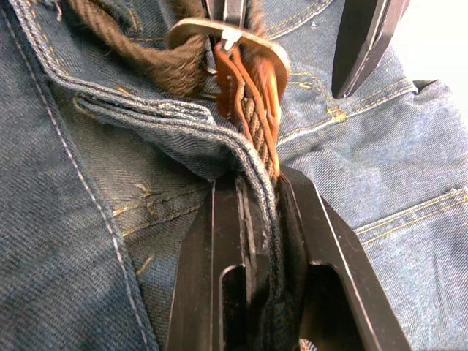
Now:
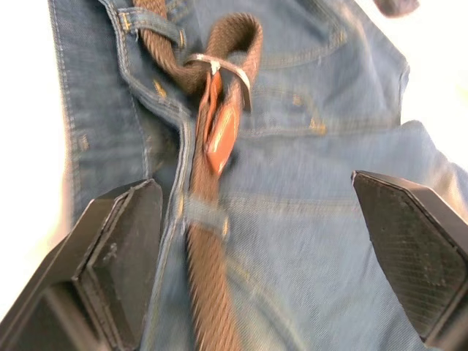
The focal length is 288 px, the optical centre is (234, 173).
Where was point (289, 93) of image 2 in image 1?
[294, 77]
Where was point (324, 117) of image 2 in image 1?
[340, 102]
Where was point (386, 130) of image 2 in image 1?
[418, 103]
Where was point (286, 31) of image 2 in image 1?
out of view
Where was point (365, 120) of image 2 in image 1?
[391, 94]
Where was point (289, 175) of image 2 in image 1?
[331, 201]
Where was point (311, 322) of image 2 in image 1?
out of view
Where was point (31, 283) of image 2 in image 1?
on the gripper
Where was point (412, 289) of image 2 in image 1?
on the gripper
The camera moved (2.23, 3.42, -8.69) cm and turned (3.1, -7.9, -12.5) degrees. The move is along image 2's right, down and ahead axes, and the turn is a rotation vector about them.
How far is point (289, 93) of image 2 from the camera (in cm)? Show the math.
Same point in image 1: (294, 77)
Lens distortion: small
Corrected for the turn = (294, 77) rotated by (-3.1, 7.9, 12.5) degrees = (354, 110)
Parallax in x = 354 - 289 = 65 px
Pixels from centre = 354 - 234 = 120 px
Depth = (focal length × move right - pixels from centre × move ahead) / parallax = (288 × 2.23 - 120 × (-8.69)) / 65 = (642.24 - (-1042.8)) / 65 = 1685.04 / 65 = 25.9 cm
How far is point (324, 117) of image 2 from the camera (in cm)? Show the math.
Same point in image 1: (340, 102)
Lens distortion: small
Corrected for the turn = (340, 102) rotated by (-3.1, 7.9, 12.5) degrees = (398, 144)
Parallax in x = 398 - 324 = 74 px
Pixels from centre = 398 - 234 = 164 px
Depth = (focal length × move right - pixels from centre × move ahead) / parallax = (288 × 2.23 - 164 × (-8.69)) / 74 = (642.24 - (-1425.16)) / 74 = 2067.4 / 74 = 27.9 cm
